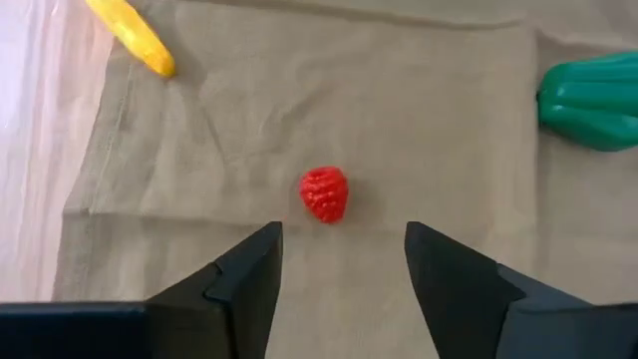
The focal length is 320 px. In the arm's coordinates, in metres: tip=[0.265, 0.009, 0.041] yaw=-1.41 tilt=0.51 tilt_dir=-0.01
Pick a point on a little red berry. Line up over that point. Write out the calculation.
Little red berry: at (326, 194)
Where the gripper would land: (332, 236)
Gap right in the picture ≈ -0.004 m
Gap up in the picture ≈ 0.019 m
Picture right, in the arm's axes = (cos(yaw), sin(yaw)) = (cos(-1.41), sin(-1.41)) = (0.160, -0.987)
Picture up, in the arm's axes = (-sin(yaw), cos(yaw)) = (0.987, 0.160)
Move = gap right × picture right + gap up × picture up = -0.004 × (0.160, -0.987) + 0.019 × (0.987, 0.160) = (0.018, 0.007) m
New position = tip + move = (0.265, 0.009) + (0.018, 0.007) = (0.283, 0.016) m
Length of the move = √(0.018² + 0.007²) = 0.019 m
Lined up before moving (within 0.02 m)? 0.019 < 0.02, so yes
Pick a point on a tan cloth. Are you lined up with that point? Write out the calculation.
Tan cloth: at (419, 119)
Where the gripper would land: (332, 236)
Gap right in the picture ≈ 0.047 m
Gap up in the picture ≈ 0.061 m
Picture right, in the arm's axes = (cos(yaw), sin(yaw)) = (cos(-1.41), sin(-1.41)) = (0.160, -0.987)
Picture up, in the arm's axes = (-sin(yaw), cos(yaw)) = (0.987, 0.160)
Move = gap right × picture right + gap up × picture up = 0.047 × (0.160, -0.987) + 0.061 × (0.987, 0.160) = (0.068, -0.037) m
New position = tip + move = (0.265, 0.009) + (0.068, -0.037) = (0.333, -0.028) m
Length of the move = √(0.068² + (-0.037)²) = 0.077 m
Lined up (within 0.02 m)? 0.077 ≥ 0.02, so no
